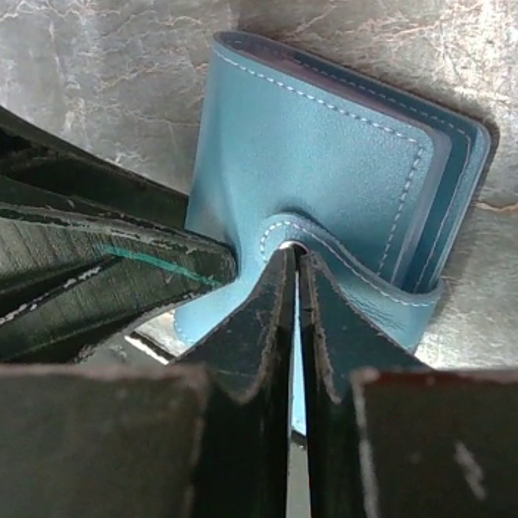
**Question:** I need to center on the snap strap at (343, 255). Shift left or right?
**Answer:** Right.

